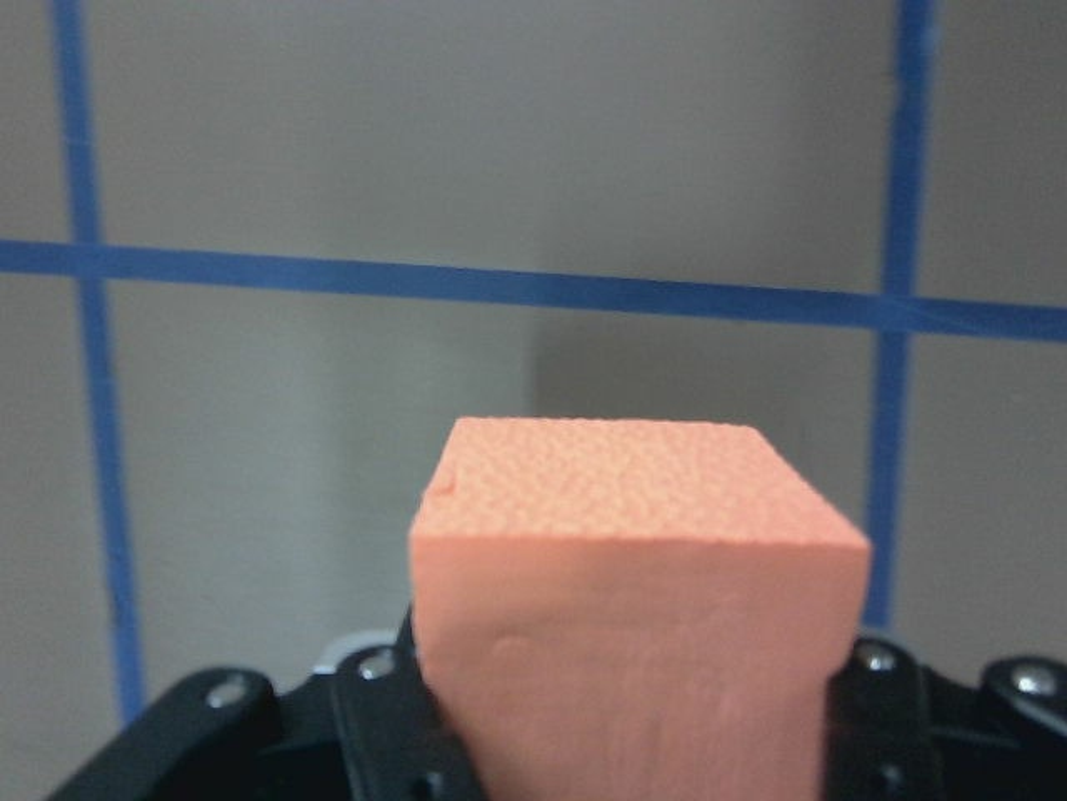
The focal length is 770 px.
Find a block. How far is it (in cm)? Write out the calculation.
Pixel: (639, 591)
Edge pixels: (414, 609), (859, 609)
Apparent size = 859 - 414 = 445 px
Physical size ~ 6.2 cm
Depth = focal length * physical size / apparent size = 770 * 6.2 / 445 = 10.7 cm
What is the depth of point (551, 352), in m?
0.24
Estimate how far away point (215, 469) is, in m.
0.27
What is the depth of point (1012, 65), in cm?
21.3
